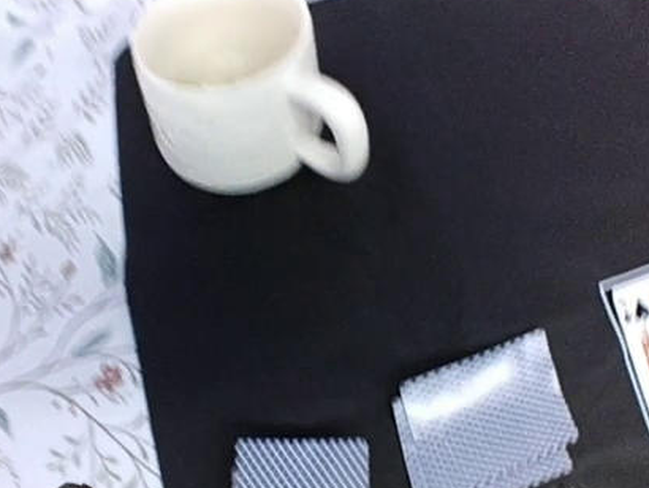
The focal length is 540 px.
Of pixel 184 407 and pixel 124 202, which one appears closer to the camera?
pixel 184 407

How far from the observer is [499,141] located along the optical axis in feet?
1.043

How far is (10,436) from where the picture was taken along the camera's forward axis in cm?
24.8

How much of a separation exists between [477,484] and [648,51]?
13.59 inches

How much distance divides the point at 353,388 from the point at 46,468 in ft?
0.554

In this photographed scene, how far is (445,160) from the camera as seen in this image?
12.25 inches

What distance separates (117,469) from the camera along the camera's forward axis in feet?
0.803

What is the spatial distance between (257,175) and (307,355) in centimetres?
10.0

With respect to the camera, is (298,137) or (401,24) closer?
(298,137)

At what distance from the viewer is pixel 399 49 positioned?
1.128ft

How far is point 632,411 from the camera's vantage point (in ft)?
0.843

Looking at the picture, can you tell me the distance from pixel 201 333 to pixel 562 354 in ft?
0.632

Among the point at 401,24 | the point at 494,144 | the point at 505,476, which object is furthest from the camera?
the point at 401,24

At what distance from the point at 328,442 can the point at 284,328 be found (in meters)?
0.062

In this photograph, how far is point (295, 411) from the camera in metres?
0.257

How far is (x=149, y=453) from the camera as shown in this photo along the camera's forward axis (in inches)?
9.79

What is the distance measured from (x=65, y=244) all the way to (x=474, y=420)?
0.246 metres

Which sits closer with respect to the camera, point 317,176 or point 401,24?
point 317,176

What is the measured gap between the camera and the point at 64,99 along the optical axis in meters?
0.332

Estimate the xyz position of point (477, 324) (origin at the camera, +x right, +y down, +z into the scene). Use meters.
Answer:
(0.080, 0.042, 0.275)

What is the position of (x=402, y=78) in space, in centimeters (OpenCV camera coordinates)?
(5.0, -10.6, 33.4)

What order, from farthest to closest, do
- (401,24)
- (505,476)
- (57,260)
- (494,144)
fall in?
(401,24) > (494,144) > (57,260) > (505,476)

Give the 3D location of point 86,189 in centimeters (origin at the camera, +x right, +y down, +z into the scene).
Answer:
(-14.5, -3.3, 30.6)
